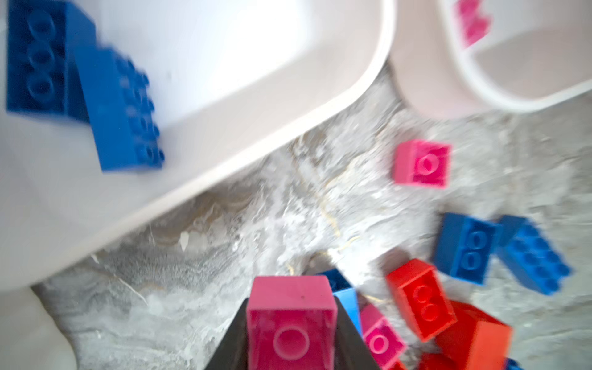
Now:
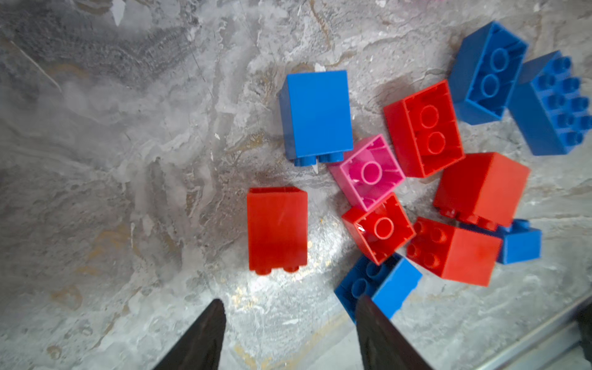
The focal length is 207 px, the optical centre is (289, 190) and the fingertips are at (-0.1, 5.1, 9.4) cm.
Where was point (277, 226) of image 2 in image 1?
out of view
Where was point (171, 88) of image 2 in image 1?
[222, 286]
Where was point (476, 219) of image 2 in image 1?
out of view
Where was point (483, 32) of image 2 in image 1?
[459, 220]
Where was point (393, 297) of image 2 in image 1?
out of view
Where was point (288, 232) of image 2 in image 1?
out of view
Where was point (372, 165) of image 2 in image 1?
[380, 338]
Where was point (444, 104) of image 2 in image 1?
[434, 282]
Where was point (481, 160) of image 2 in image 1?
[468, 324]
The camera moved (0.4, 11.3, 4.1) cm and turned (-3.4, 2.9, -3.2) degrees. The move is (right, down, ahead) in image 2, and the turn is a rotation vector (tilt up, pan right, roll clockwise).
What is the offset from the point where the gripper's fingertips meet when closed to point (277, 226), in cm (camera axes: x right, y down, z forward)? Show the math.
In image 1: out of view, so can't triangulate
Depth ≈ 10.9 cm
Right of the camera = (x - centre x) * depth / focal length = (277 - 289) * 10.9 / 207 = -0.6 cm
Down from the camera = (y - centre y) * depth / focal length = (226 - 190) * 10.9 / 207 = 1.9 cm
From the fingertips = (right, down, depth) - fingertips = (-0.6, 1.9, 10.9) - (-0.1, 5.1, 9.4) = (-0.5, -3.2, 1.5) cm
Between the fingers? no
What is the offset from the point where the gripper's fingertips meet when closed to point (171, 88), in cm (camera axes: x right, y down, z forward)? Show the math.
In image 1: (222, 286)
Lens distortion: small, but non-square pixels can throw off triangulation
Depth ≈ 12.1 cm
Right of the camera ≈ -6.9 cm
Down from the camera ≈ -5.6 cm
From the fingertips = (right, down, depth) - fingertips = (-6.9, -5.6, 12.1) - (-0.1, 5.1, 9.4) = (-6.8, -10.7, 2.7) cm
Between the fingers? no
